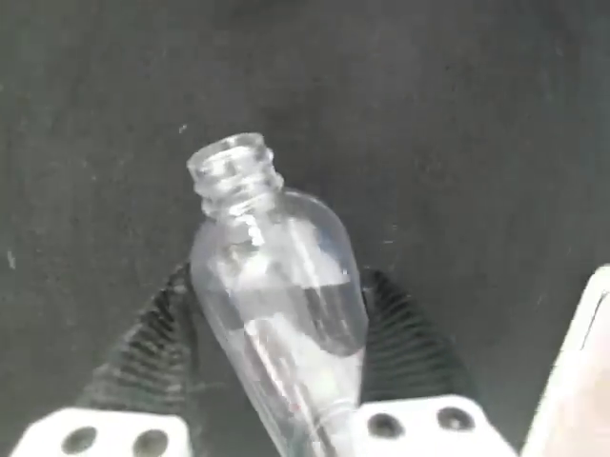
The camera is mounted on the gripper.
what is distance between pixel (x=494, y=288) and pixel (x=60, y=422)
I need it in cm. Looks like 13.6 cm.
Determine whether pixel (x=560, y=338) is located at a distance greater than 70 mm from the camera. yes
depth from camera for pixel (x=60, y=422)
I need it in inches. The depth is 3.0 in.
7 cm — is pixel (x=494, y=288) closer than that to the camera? no
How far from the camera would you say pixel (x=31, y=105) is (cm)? The depth is 11.5 cm.
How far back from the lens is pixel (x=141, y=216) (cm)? 12.8 cm.
